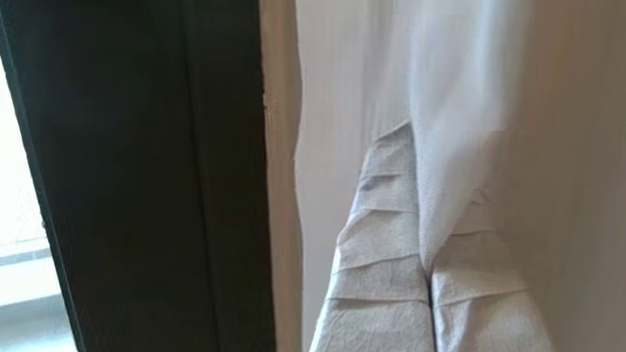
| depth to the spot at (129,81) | 340 mm. |
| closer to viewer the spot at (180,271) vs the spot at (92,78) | The spot at (92,78). |
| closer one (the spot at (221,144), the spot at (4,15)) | The spot at (4,15). |
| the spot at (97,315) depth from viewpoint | 395 mm. |
